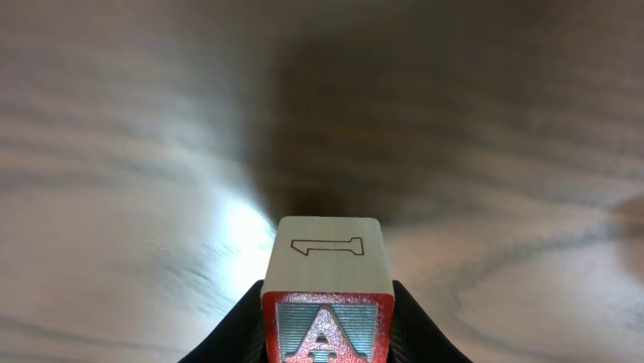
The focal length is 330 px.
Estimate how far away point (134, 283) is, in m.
0.116
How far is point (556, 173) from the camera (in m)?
0.108
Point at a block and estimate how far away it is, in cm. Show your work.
Position in the image: (327, 290)
Endpoints: (262, 289), (392, 289)
Apparent span = 392 − 262 = 130 px
Physical span ≈ 3.0 cm
Distance from the camera = focal length × physical span ÷ apparent span = 330 × 3.0 ÷ 130 = 7.6 cm
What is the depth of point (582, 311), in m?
0.135
